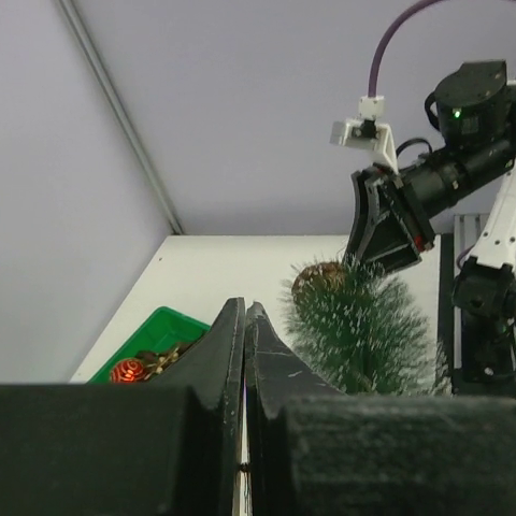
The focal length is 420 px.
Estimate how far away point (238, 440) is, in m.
0.070
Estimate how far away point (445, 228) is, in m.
0.912
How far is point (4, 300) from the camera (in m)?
0.767
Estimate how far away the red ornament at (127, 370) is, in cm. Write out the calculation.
True size ≈ 6.2 cm
Edge pixels: (111, 370), (144, 370)
Size in the image = 144 - 111 = 33 px
Distance from the camera = focal length × true size / size in the image = 420 × 6.2 / 33 = 78.9 cm
